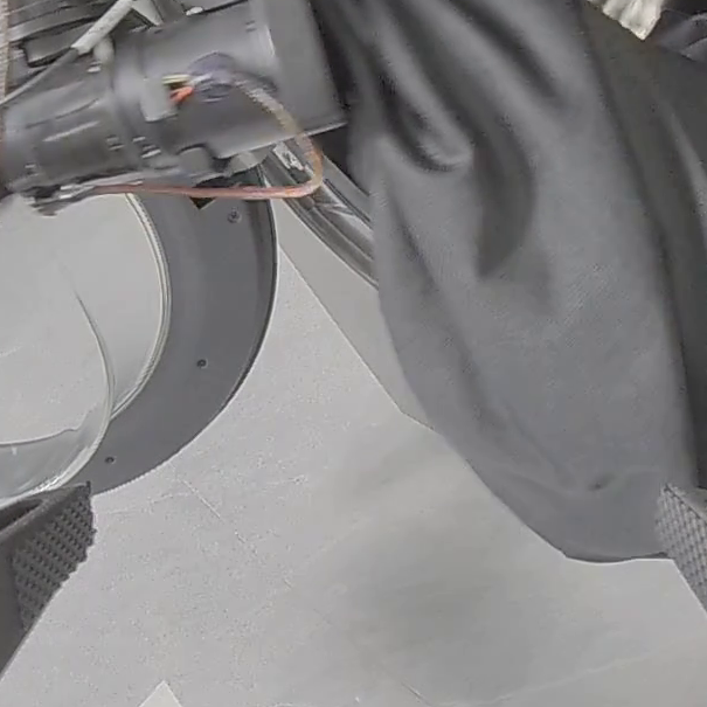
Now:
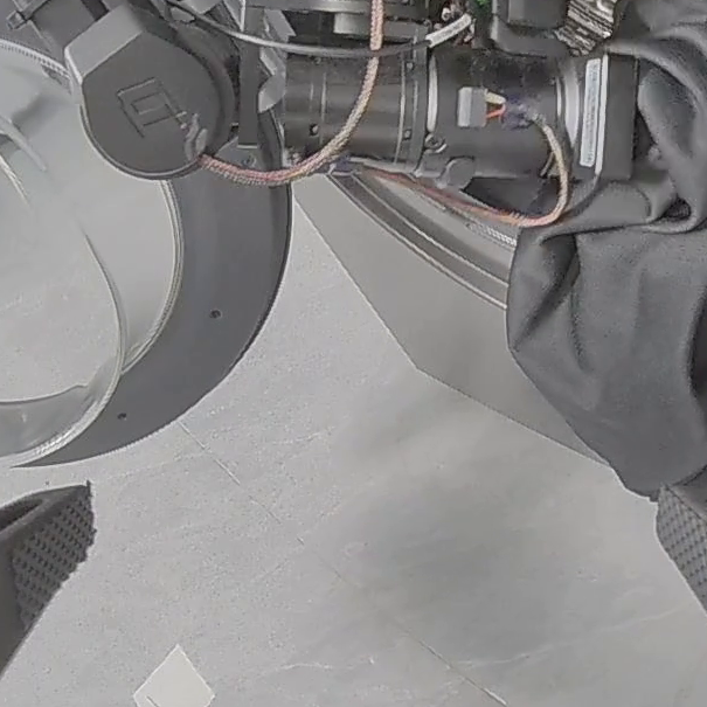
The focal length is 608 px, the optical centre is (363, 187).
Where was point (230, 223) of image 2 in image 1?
[216, 273]
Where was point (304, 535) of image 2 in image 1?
[289, 576]
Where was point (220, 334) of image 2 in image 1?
[206, 382]
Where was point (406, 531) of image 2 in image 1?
[389, 573]
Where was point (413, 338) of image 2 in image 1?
[397, 383]
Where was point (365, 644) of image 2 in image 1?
[348, 685]
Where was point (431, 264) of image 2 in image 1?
hidden
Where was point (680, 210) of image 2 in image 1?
moved
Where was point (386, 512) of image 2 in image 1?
[370, 554]
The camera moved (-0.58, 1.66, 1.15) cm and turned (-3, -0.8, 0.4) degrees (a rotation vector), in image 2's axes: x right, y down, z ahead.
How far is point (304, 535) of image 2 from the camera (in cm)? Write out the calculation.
Same point in image 1: (289, 576)
Lens distortion: too large to triangulate
Depth ≈ 61.3 cm
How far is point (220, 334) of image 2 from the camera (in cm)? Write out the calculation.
Same point in image 1: (206, 382)
Lens distortion: too large to triangulate
Depth ≈ 45.4 cm
